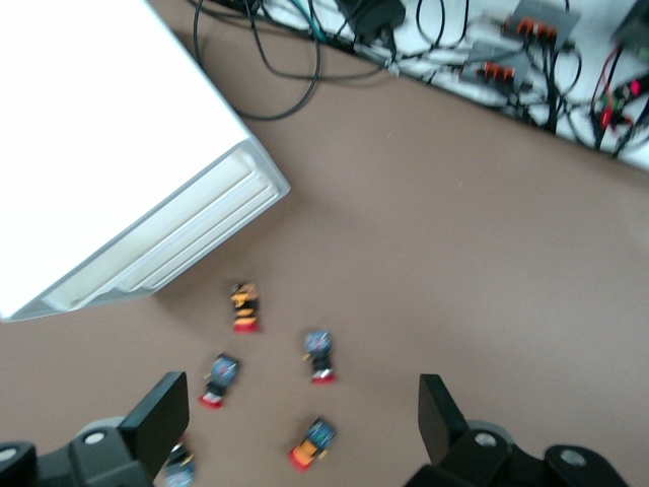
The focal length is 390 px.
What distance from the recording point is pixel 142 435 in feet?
0.378

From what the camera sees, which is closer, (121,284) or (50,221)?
(50,221)

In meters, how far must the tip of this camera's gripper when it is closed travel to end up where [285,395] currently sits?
0.498

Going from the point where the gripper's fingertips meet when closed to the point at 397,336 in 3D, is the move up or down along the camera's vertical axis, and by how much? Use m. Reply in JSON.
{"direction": "down", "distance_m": 0.079}

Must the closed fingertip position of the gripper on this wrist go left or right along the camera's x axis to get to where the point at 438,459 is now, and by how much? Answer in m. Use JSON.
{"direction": "right", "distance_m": 0.044}

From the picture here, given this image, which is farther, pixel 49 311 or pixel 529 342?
pixel 529 342

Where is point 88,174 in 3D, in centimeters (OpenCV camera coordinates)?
(-21.6, -6.7, 35.2)

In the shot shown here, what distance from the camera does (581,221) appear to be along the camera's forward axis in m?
0.624

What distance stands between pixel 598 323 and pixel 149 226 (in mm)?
664

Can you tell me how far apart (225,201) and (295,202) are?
0.588ft

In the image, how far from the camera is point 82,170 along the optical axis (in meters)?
0.353

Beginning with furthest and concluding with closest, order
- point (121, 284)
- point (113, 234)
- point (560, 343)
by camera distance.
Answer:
point (560, 343), point (121, 284), point (113, 234)

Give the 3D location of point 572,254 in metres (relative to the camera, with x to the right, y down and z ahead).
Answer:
(0.391, 0.010, 0.623)

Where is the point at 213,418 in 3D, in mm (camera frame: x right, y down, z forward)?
(-184, 275, 630)

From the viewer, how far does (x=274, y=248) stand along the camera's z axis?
25.07 inches

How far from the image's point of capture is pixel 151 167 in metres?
0.350

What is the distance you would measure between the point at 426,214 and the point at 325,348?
0.265 m

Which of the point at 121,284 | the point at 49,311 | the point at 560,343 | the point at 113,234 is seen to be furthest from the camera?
the point at 560,343

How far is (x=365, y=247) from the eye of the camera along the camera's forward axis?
632 mm

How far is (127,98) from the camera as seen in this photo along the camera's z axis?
35.5 centimetres

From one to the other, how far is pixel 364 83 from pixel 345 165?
140 millimetres

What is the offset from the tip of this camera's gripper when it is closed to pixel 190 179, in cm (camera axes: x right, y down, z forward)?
(-11.2, -12.4, 18.5)

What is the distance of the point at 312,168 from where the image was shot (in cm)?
63.9

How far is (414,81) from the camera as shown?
0.639m

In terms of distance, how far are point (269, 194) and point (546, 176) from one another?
442mm

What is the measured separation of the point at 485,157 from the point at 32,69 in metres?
0.592
